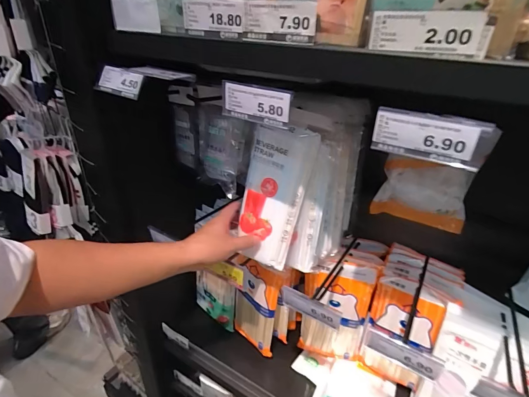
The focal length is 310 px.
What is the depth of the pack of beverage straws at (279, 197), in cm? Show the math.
Edges: (291, 126), (253, 259)
True span ~ 23.5 cm
Span in the image = sqrt((291 - 253)**2 + (259 - 126)**2) = 138 px
Depth = focal length * true span / span in the image = 310 * 23.5 / 138 = 52.8 cm
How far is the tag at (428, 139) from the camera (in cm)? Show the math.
Edges: (374, 123), (492, 150)
True span ~ 11.9 cm
Span in the image = sqrt((492 - 374)**2 + (150 - 123)**2) = 121 px
Depth = focal length * true span / span in the image = 310 * 11.9 / 121 = 30.5 cm
